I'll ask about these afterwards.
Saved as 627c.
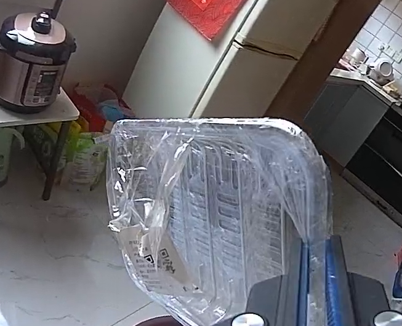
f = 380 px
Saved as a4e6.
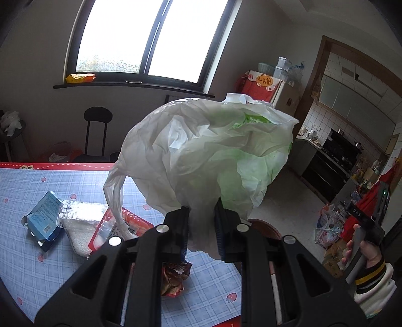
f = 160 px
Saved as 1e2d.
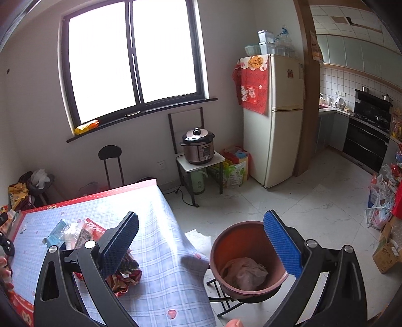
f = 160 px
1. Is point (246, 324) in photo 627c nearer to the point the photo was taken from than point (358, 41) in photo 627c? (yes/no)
Yes.
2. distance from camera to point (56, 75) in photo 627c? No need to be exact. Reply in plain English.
Along the camera's viewing axis, point (56, 75) in photo 627c is 4 feet out.
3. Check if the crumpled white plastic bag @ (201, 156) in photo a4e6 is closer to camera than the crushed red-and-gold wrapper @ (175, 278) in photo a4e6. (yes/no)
Yes.
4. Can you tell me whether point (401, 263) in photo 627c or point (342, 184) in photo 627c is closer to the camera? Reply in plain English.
Of point (401, 263) in photo 627c and point (342, 184) in photo 627c, the one in front from the camera's view is point (401, 263) in photo 627c.
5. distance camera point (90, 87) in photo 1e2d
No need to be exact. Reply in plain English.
The camera is separated from point (90, 87) in photo 1e2d by 3 feet.
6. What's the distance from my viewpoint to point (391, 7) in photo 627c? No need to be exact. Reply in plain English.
The z-distance from the camera to point (391, 7) in photo 627c is 10 feet.
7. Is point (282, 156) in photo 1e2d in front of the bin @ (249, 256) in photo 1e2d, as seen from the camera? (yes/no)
No.
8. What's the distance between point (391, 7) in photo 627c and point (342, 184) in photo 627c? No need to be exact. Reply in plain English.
The estimated distance from point (342, 184) in photo 627c to point (391, 7) in photo 627c is 6 feet.
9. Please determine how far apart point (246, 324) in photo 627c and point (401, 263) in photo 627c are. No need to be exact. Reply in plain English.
Between point (246, 324) in photo 627c and point (401, 263) in photo 627c, the distance is 8 feet.
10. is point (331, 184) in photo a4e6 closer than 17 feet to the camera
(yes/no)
Yes.
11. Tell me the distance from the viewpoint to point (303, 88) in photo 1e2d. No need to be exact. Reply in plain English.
The depth of point (303, 88) in photo 1e2d is 4 feet.
